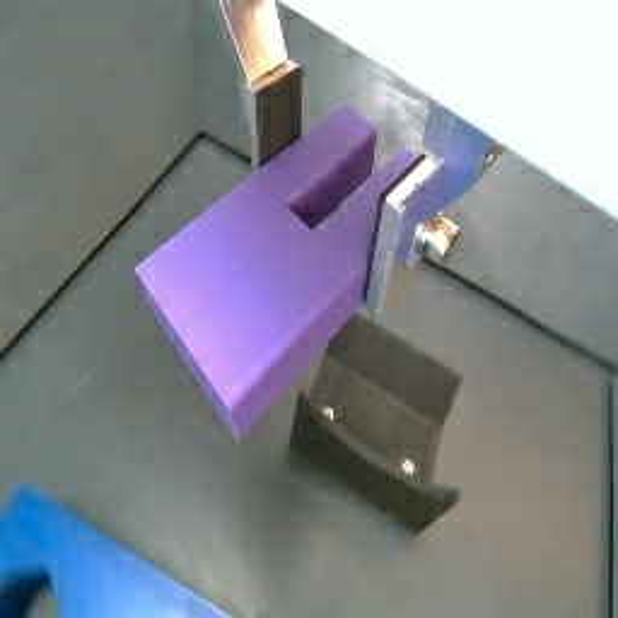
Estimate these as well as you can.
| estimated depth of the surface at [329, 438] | 28.2 cm |
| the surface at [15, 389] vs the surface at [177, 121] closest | The surface at [15, 389] |
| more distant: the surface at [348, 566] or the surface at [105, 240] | The surface at [105, 240] |
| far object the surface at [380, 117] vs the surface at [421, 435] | The surface at [380, 117] |
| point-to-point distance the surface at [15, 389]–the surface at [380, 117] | 41.9 cm |
